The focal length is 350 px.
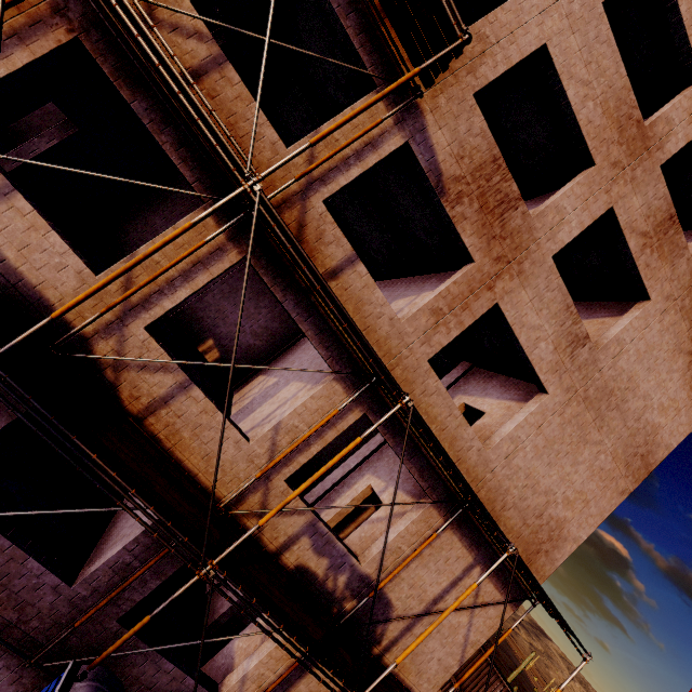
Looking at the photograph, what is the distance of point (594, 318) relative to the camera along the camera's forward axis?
1087 centimetres

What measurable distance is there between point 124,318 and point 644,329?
12482 mm

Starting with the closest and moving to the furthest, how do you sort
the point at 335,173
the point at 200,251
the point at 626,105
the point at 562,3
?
1. the point at 200,251
2. the point at 335,173
3. the point at 562,3
4. the point at 626,105

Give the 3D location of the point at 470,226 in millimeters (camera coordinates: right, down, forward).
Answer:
(2744, -2625, 7602)

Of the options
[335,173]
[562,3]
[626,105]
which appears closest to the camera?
[335,173]

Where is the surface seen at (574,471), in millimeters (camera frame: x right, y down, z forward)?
(6222, 3427, 9414)

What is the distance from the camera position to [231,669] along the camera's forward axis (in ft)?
27.1

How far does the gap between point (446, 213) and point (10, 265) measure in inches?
311

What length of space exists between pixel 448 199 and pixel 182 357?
9.02m

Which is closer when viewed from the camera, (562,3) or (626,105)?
(562,3)

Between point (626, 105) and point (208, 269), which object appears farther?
point (626, 105)

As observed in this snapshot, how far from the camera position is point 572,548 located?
9.77m

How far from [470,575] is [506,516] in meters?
1.77

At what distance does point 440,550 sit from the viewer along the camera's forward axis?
27.9 feet

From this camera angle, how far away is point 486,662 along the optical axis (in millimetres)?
21562

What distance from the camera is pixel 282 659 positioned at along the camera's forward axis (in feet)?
25.3

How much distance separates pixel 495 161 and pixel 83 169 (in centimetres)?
1021

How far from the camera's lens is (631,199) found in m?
8.74

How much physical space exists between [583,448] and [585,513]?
1.98m

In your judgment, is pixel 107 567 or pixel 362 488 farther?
pixel 362 488

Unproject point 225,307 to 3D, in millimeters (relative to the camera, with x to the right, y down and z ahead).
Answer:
(-4862, -1548, 13953)

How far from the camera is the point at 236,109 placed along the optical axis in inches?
239

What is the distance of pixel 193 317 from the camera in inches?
538
